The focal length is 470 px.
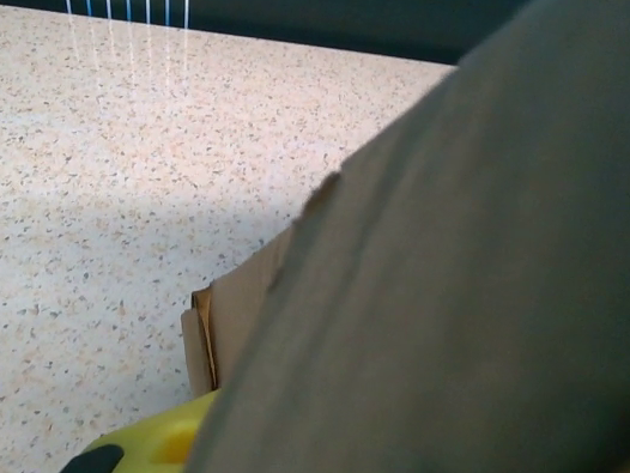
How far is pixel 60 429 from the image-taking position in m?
0.188

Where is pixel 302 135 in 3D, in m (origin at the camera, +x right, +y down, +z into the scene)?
(-0.010, -0.078, 0.362)

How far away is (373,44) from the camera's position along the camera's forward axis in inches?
19.72

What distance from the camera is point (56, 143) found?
0.978 ft

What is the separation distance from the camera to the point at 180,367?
218mm

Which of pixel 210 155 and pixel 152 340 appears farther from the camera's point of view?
pixel 210 155

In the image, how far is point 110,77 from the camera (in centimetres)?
36.0

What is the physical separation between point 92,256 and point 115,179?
0.208ft

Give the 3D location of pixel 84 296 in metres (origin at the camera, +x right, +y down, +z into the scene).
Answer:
(-0.117, 0.030, 0.230)

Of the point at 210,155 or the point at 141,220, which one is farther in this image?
the point at 210,155

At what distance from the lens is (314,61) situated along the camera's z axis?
1.469ft

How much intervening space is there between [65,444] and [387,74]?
0.408 metres

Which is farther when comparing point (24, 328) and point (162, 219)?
point (162, 219)

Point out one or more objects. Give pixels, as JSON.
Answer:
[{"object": "box", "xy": [204, 335]}]

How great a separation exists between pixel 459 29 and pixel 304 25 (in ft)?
0.549

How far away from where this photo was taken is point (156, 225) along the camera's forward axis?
0.271 meters

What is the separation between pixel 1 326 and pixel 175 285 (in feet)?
0.271

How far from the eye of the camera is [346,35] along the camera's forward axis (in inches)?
19.26
